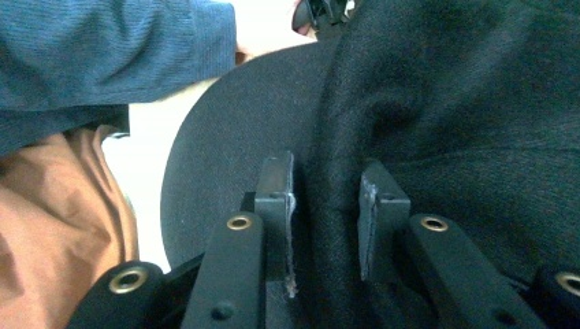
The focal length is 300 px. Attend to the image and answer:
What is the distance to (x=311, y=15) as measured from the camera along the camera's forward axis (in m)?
0.28

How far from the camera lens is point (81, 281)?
32.1 centimetres

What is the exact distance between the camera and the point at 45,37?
250mm

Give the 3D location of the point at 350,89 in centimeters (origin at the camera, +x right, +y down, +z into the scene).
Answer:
(2.6, -3.1, 12.4)

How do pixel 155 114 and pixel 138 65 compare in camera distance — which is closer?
pixel 138 65

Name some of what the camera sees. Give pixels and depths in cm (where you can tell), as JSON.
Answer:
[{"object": "brim", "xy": [220, 156]}, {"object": "blue sleeve", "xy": [103, 56], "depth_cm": 27.8}]

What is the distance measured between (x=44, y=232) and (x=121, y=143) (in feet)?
0.40

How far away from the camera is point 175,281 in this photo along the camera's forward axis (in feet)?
0.22

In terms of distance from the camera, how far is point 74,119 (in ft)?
1.25

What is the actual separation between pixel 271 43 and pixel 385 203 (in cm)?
27.9

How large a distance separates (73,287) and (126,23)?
27.5 cm

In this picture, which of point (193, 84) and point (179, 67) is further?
point (193, 84)

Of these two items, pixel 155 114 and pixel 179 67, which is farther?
pixel 155 114

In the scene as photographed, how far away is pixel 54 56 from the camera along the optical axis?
0.26 m

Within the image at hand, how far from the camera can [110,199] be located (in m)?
0.35

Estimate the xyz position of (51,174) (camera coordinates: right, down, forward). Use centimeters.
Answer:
(-27.3, 1.2, 33.8)

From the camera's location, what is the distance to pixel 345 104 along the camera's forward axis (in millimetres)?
118

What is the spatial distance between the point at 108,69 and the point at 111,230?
0.18 metres
